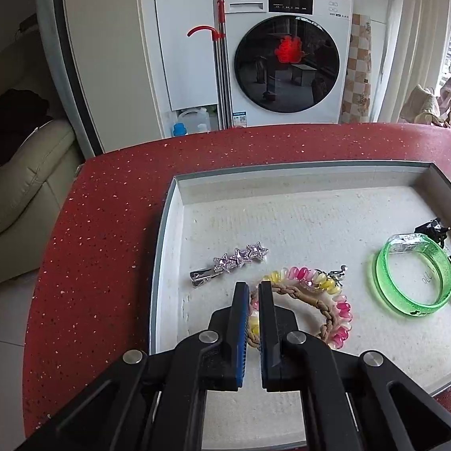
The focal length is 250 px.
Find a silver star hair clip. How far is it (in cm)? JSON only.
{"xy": [224, 263], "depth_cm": 18.3}
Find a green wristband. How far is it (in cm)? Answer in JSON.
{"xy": [399, 243], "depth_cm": 18.0}
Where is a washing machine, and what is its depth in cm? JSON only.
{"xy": [286, 32], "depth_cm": 80.5}
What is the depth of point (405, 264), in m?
0.182
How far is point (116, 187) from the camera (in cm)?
26.8
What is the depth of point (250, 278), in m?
0.182
